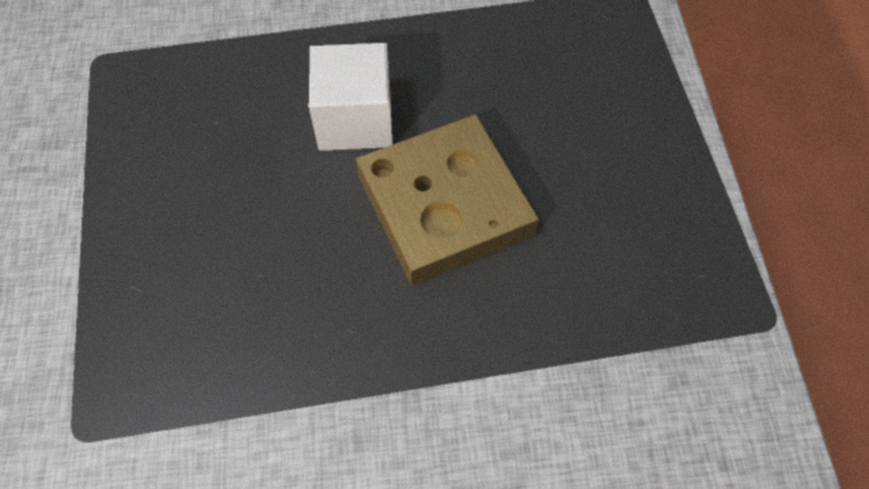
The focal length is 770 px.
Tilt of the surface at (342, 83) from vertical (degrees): 90
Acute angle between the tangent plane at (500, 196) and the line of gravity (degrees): 90
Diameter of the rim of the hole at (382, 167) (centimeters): 1.4
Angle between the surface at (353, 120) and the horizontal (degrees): 90
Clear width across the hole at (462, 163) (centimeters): 1.9
